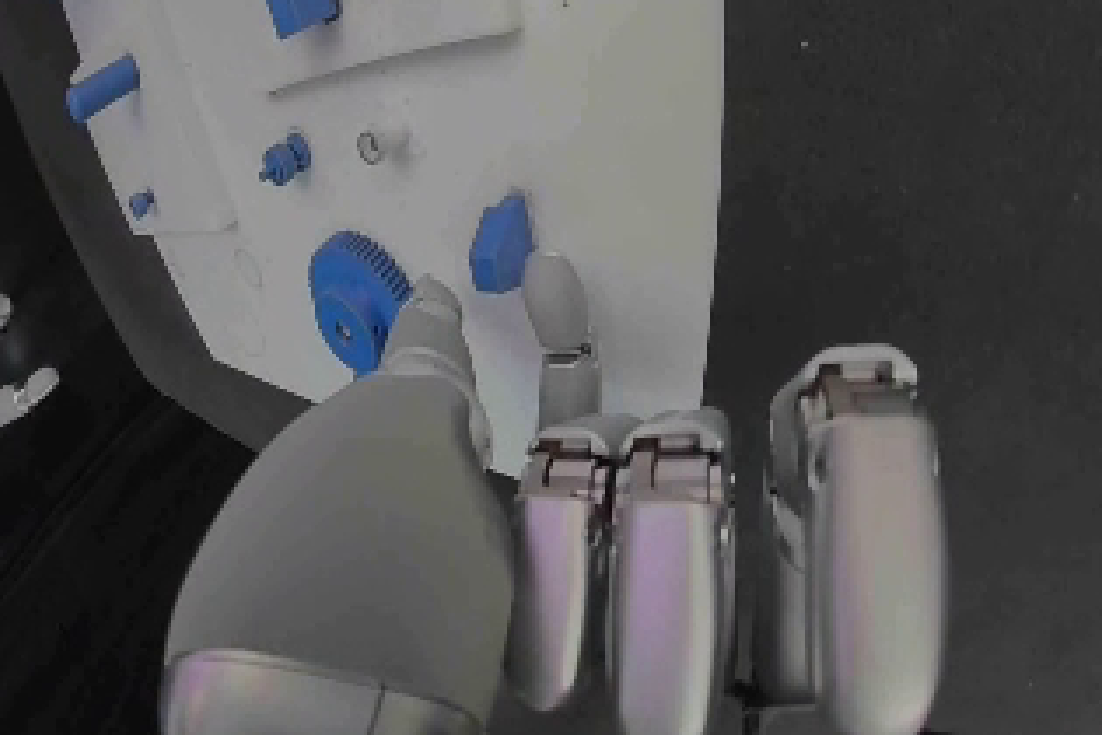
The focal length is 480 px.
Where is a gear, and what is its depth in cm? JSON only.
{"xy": [358, 295], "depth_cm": 19.1}
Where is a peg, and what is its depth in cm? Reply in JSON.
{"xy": [502, 246], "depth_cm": 13.4}
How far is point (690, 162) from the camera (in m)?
0.111
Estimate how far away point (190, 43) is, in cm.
17.6
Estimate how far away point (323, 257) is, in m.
0.197
